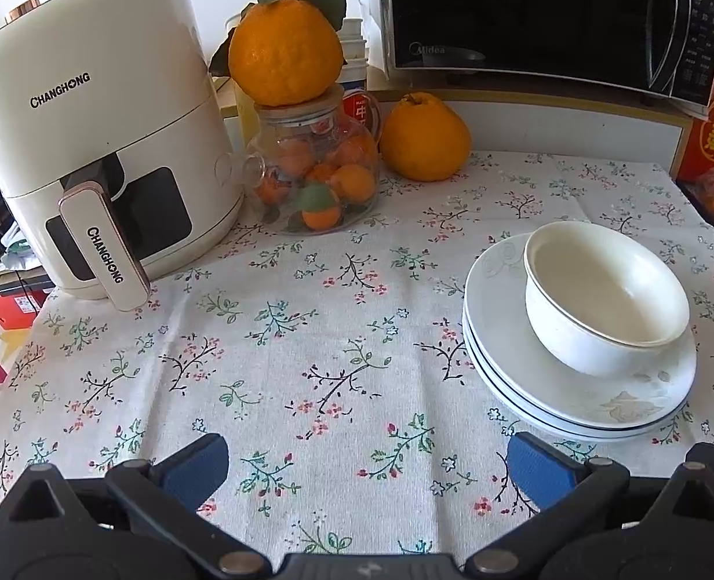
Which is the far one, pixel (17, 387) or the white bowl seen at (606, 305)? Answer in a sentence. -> From the camera's viewpoint, the farther of pixel (17, 387) and the white bowl seen at (606, 305) is pixel (17, 387).
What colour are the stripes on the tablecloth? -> No stripes; it's floral.
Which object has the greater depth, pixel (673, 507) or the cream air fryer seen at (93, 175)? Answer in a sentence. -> Depth comparison of pixel (673, 507) and the cream air fryer seen at (93, 175): the farther is the cream air fryer seen at (93, 175).
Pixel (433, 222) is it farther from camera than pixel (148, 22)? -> Yep
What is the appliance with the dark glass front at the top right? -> It is a microwave oven.
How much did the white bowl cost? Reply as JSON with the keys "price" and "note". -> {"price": null, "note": "The photo doesn't show what the bowl cost."}
